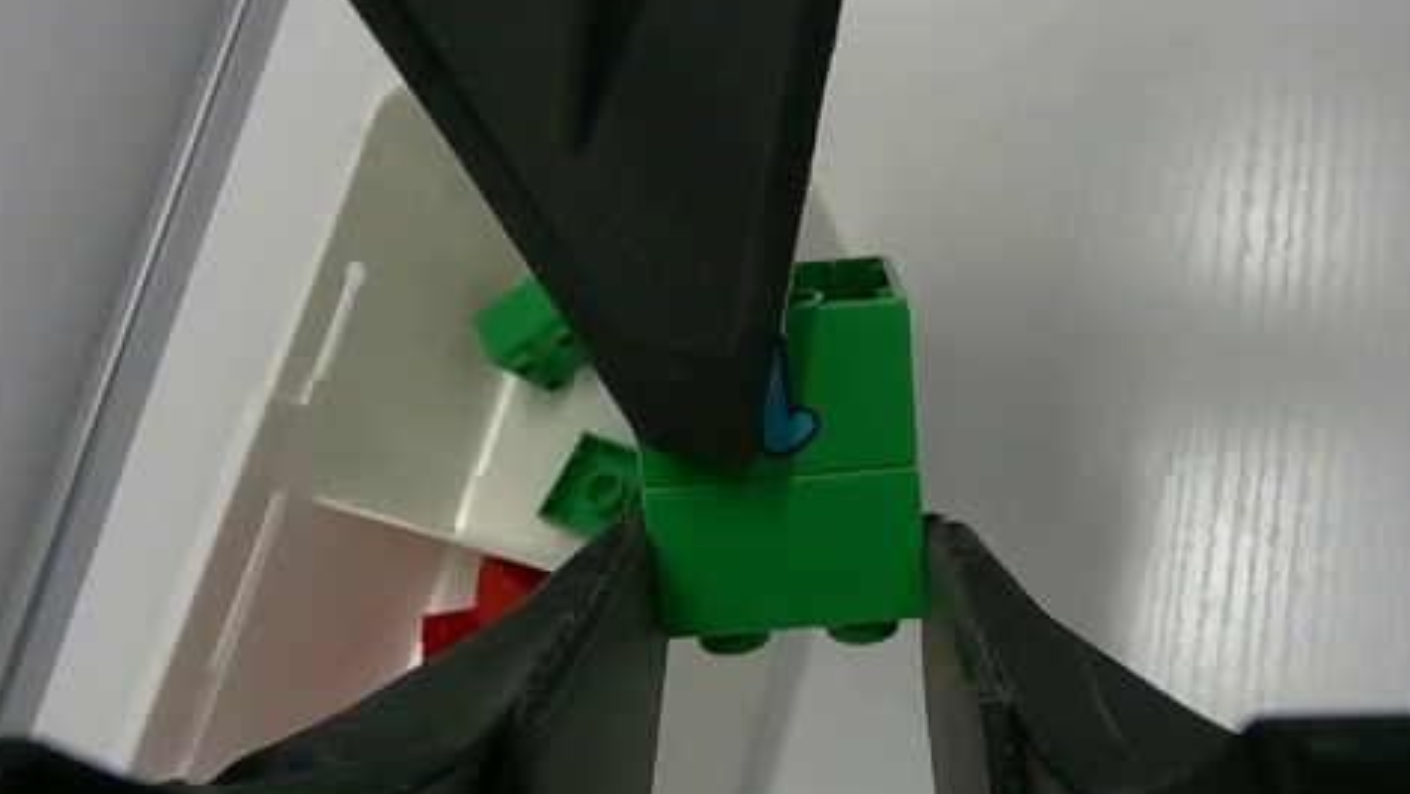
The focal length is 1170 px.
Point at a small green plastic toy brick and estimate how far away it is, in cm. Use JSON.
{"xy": [528, 343], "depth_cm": 37.4}
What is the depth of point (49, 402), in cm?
49.5
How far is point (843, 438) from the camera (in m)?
0.13
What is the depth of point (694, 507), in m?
0.13
